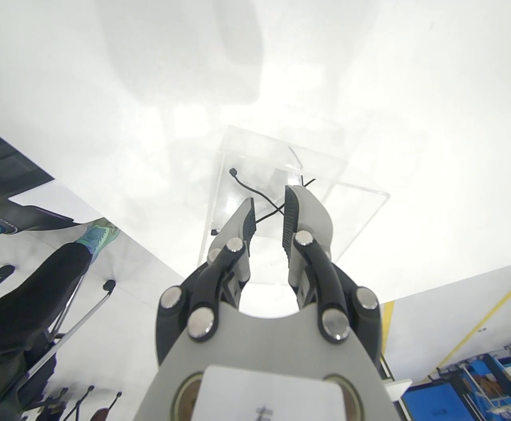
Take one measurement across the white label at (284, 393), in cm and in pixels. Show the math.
Real size ≈ 3.5 cm
Opposite edges: (199, 393), (342, 393)
Size in pixels = 342 − 199 = 143 px
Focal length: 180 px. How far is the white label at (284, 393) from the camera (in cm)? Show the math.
Distance from the camera = focal length × real size ÷ size in pixels = 180 × 3.5 ÷ 143 = 4.4 cm
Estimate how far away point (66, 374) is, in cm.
188.3
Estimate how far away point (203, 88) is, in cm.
9.9
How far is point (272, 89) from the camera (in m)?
0.102
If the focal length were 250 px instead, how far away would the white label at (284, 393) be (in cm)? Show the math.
Distance from the camera = focal length × real size ÷ size in pixels = 250 × 3.5 ÷ 143 = 6.1 cm
